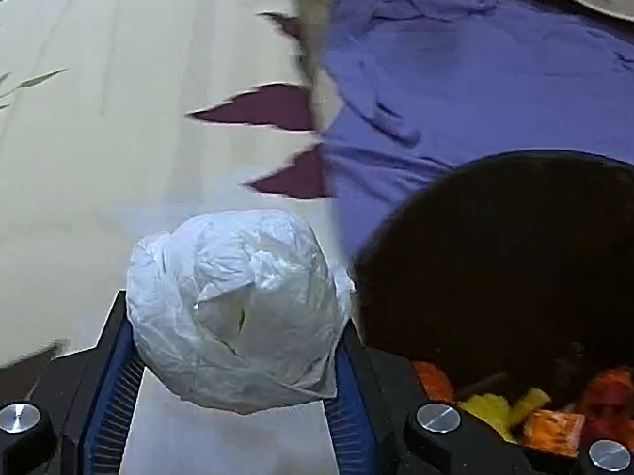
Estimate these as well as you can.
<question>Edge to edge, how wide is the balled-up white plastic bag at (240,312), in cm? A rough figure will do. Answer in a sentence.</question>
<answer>Measured across, the balled-up white plastic bag at (240,312) comes to 4 cm.</answer>
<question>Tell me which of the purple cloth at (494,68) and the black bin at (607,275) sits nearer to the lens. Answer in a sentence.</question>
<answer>In the depth comparison of the purple cloth at (494,68) and the black bin at (607,275), the closer one is the black bin.</answer>
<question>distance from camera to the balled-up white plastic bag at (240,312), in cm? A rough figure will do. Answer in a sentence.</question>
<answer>The balled-up white plastic bag at (240,312) is at a depth of 9 cm.</answer>
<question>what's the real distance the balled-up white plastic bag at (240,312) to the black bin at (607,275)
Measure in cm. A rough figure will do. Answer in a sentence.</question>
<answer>A string stretched from the balled-up white plastic bag at (240,312) to the black bin at (607,275) would measure 33 cm.</answer>
